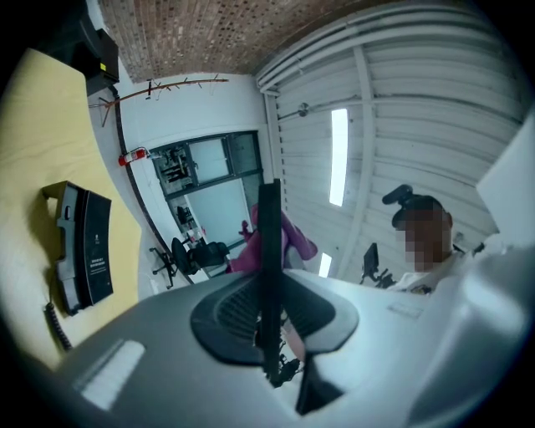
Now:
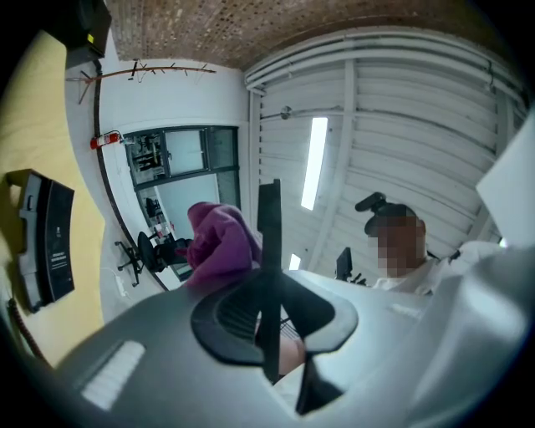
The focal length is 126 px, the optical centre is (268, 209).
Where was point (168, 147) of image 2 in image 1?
[193, 157]
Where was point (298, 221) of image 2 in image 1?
[328, 218]
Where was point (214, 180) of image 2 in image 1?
[240, 185]
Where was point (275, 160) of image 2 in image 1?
[298, 159]
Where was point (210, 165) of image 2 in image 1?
[235, 171]
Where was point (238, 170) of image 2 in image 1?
[262, 173]
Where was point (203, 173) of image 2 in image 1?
[229, 179]
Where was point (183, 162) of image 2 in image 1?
[209, 170]
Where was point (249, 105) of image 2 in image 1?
[265, 108]
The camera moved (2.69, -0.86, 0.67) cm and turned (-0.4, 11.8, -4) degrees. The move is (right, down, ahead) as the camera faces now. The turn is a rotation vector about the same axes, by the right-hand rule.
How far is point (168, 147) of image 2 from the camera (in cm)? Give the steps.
Match in image 1: (193, 157)
Lens distortion: too large to triangulate
Depth ≈ 174.8 cm
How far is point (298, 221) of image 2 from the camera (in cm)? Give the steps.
Match in image 1: (328, 218)
Lens distortion: small
With the camera's turn undone = (328, 218) rotated by (0.4, -11.8, 4) degrees = (298, 220)
Shift in y = 220 − 221 = -1 px, too small to triangulate
Depth ≈ 234.7 cm
